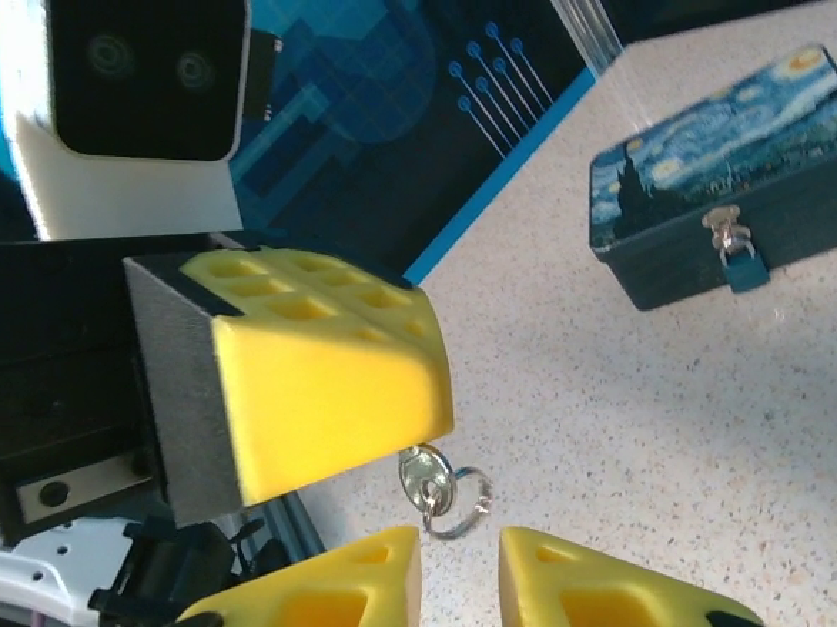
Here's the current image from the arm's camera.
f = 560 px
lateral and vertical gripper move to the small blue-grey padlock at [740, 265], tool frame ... right 7.5 inches, down 1.7 inches
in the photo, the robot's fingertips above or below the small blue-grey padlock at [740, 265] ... below
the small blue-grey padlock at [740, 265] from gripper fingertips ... 13.8 inches
